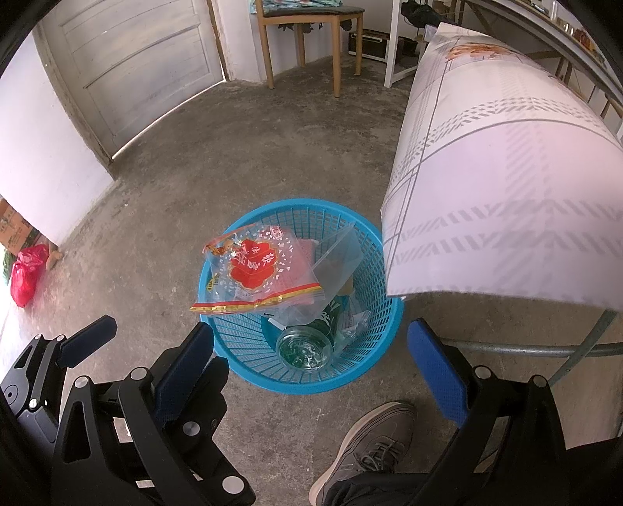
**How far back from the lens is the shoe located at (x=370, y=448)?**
290 mm

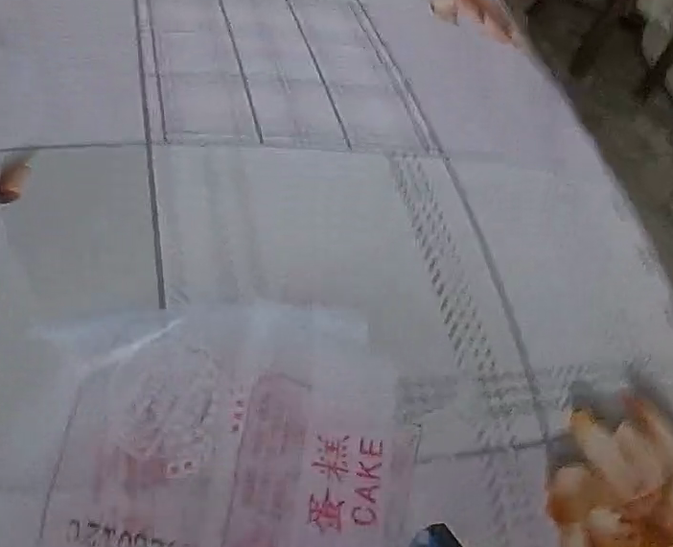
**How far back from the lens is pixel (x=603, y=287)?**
193 mm

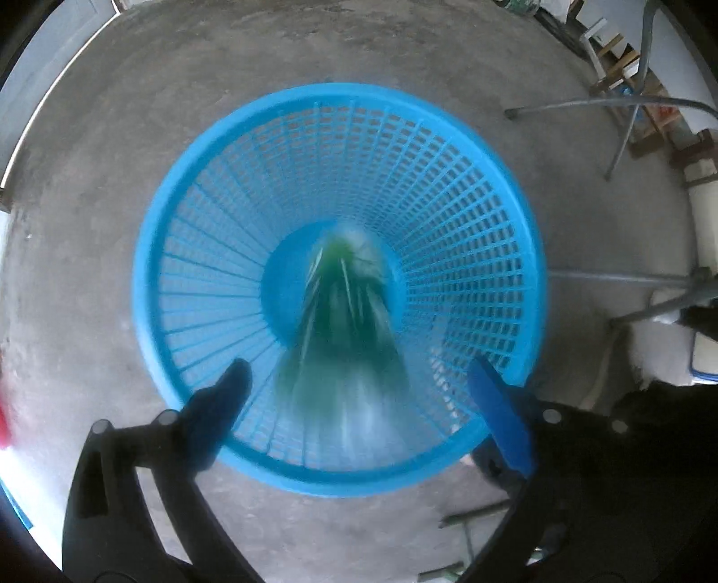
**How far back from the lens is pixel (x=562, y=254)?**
414 mm

